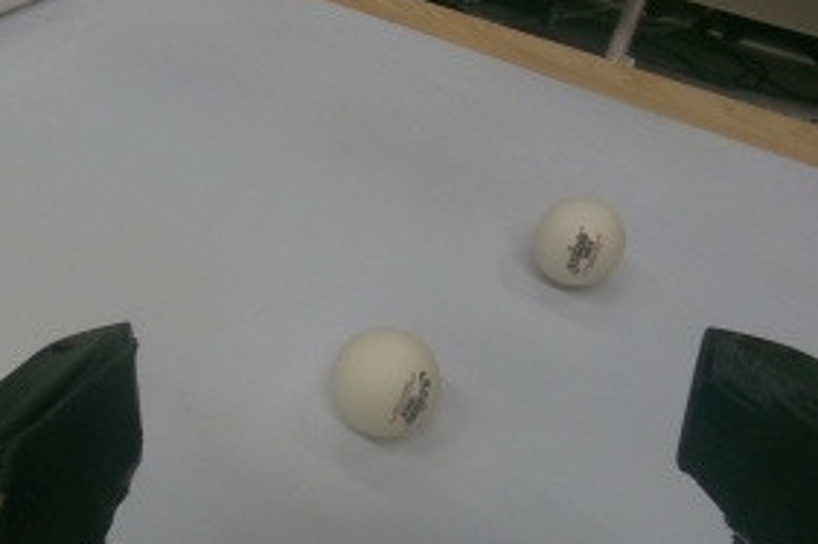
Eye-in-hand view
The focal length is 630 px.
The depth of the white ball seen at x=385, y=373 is 21.8 cm.
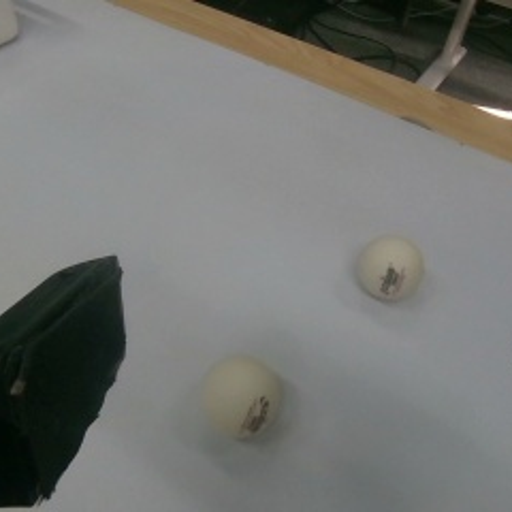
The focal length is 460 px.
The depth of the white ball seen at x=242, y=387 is 21.8 cm.
